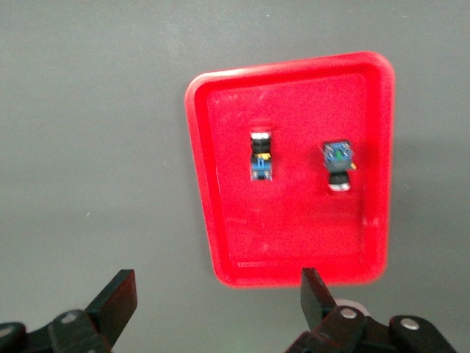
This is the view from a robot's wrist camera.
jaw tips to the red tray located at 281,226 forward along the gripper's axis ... 29 cm
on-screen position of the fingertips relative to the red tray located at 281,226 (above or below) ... Below
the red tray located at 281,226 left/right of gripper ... Right
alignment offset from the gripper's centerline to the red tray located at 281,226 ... 8 cm to the right, then 4 cm down
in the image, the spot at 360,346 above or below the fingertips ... Below
